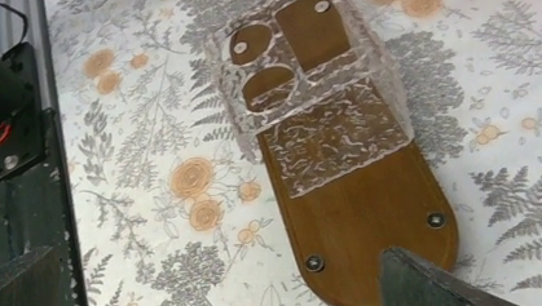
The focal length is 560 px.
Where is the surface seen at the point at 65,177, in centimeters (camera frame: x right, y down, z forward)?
(-19.7, 2.3, 52.0)

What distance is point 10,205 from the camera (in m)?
0.517

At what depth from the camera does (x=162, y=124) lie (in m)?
0.510

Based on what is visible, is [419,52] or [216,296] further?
[419,52]

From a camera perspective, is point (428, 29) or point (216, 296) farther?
point (428, 29)

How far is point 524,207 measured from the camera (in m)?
0.359

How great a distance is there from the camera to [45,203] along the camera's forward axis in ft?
1.649

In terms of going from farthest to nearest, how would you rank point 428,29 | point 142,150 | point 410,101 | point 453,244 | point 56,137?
point 56,137 → point 142,150 → point 428,29 → point 410,101 → point 453,244

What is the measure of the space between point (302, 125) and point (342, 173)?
0.054 metres

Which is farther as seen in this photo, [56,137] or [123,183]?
[56,137]

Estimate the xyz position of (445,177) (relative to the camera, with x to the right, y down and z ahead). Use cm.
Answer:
(11.7, 1.7, 38.8)

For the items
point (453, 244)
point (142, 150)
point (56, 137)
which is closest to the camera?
point (453, 244)

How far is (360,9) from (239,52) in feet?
0.364

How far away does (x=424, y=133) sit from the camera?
1.354 feet

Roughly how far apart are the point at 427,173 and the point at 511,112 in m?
0.085

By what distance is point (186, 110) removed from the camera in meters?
0.510

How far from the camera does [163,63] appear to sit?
1.829ft

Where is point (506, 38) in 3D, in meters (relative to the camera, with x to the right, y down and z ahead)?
(0.173, -0.084, 0.435)

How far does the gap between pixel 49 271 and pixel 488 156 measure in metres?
0.320

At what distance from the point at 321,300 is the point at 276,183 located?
0.092 m

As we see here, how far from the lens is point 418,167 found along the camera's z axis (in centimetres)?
36.8

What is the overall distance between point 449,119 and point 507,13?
104 millimetres

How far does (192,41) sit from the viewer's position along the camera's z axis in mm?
561
